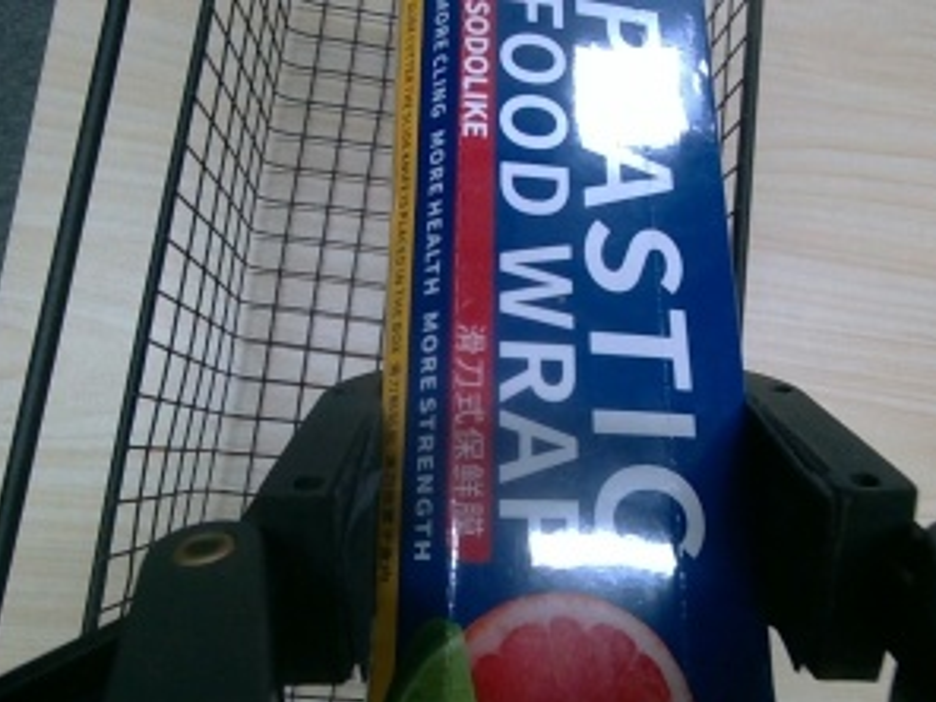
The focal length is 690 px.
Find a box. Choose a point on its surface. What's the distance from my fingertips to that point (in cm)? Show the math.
Where the fingertips would meet: pixel (549, 425), depth ≈ 11.4 cm
Box: pixel (570, 627), depth ≈ 7.8 cm
Forward = object depth - fingertip depth = 7.8 - 11.4 = -3.6 cm
Right of the fingertips ≈ 0.0 cm
Down from the fingertips ≈ 2.1 cm
Total distance = √(forward² + right² + down²) = √((-3.6)² + 0.0² + 2.1²) = 4.2 cm
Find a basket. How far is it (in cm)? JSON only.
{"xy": [260, 320], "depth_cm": 24.3}
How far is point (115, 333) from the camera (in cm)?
23.8
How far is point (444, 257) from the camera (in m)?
0.090
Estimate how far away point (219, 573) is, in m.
0.064
